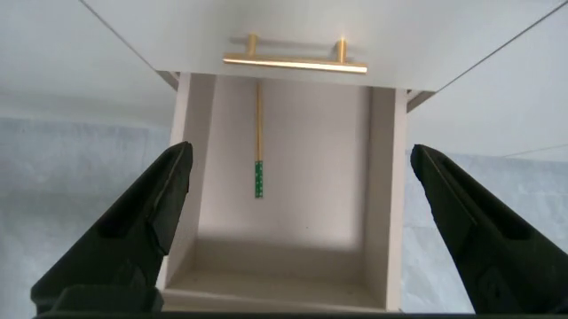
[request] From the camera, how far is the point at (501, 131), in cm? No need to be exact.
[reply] 60
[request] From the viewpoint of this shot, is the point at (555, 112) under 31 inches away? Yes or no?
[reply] yes
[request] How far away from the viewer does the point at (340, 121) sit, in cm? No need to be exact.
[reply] 58
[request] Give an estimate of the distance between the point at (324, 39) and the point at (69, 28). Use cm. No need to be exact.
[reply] 25
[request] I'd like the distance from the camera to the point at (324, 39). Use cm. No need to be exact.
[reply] 28
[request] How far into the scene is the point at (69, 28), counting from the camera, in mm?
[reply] 285
